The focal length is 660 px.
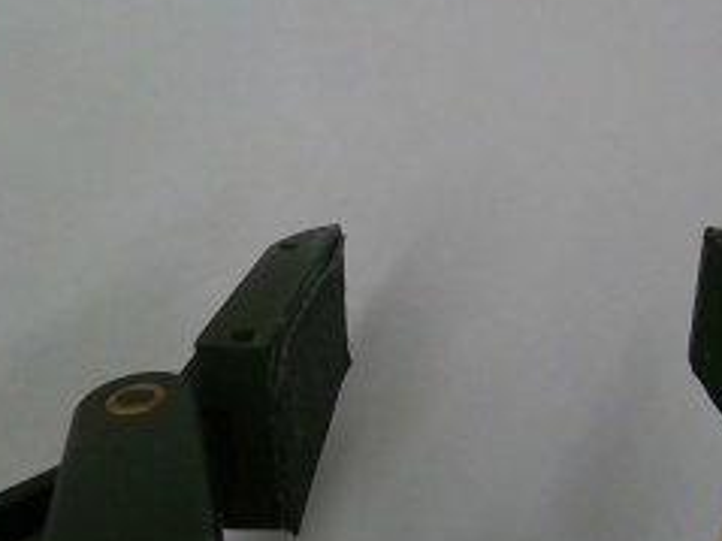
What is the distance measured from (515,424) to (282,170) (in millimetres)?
79

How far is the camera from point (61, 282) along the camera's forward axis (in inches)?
5.57

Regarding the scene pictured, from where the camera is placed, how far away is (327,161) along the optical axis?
0.157 metres

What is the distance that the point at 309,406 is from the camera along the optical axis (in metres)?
0.085

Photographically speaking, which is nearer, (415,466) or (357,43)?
(415,466)

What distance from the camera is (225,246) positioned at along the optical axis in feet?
0.486

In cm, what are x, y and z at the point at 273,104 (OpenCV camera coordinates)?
(-2.0, -4.0, 15.9)

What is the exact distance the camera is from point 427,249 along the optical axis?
0.505 feet

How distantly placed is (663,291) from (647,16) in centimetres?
8.6

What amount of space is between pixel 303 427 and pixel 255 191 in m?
0.080

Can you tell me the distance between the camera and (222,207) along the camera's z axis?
0.151 metres

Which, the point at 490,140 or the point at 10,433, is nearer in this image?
the point at 10,433

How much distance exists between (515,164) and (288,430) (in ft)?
0.358

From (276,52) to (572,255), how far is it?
0.290ft

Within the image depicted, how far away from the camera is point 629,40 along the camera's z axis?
0.181m

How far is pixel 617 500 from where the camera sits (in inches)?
5.61

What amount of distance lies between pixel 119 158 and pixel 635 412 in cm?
13.1

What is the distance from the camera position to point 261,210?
0.151 m

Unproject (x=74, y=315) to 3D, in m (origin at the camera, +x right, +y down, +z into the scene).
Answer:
(-0.057, 0.009, 0.140)

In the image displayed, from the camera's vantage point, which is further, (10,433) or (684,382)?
(684,382)

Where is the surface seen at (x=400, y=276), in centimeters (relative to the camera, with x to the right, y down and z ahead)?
(0.9, 0.1, 15.1)
